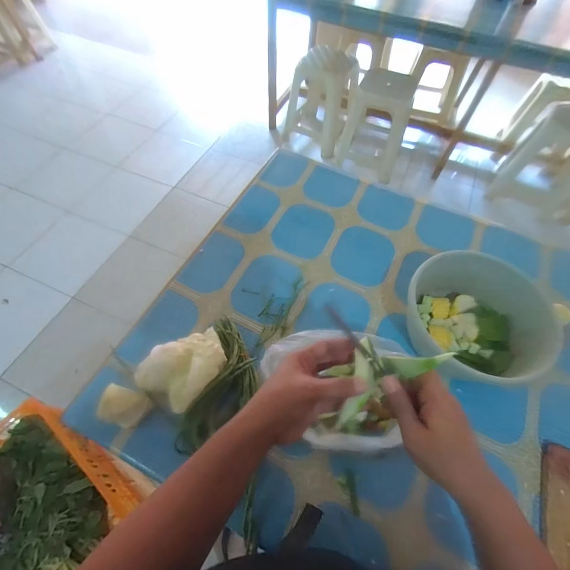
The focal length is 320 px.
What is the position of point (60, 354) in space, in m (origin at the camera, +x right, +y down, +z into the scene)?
(-1.196, 0.371, 1.695)

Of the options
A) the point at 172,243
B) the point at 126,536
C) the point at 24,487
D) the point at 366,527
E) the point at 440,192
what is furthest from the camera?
the point at 440,192

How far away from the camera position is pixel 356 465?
505 millimetres

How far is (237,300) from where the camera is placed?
26.00 inches

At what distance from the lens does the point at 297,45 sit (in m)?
2.11

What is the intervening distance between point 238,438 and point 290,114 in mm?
2121

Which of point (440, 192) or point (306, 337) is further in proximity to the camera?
point (440, 192)

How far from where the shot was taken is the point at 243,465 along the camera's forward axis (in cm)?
29.1

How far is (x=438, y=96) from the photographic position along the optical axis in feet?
7.33

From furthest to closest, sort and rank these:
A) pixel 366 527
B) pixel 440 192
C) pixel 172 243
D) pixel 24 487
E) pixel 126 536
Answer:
1. pixel 440 192
2. pixel 172 243
3. pixel 24 487
4. pixel 366 527
5. pixel 126 536

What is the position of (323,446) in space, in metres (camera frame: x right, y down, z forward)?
(0.060, 0.256, 0.503)

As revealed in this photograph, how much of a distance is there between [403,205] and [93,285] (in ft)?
5.35

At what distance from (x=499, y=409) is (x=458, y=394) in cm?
6.9

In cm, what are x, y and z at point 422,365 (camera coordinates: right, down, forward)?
(13.2, 7.7, 30.5)

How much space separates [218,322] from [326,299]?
0.760ft

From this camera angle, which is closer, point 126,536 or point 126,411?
point 126,536

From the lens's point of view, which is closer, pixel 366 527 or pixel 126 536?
pixel 126 536

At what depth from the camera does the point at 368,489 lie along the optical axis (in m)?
0.49

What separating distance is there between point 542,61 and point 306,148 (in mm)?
1230

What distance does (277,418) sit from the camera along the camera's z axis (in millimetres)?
299

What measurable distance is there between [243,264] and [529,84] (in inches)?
98.71

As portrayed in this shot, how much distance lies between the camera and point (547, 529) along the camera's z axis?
0.47 m

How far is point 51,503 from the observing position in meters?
0.61
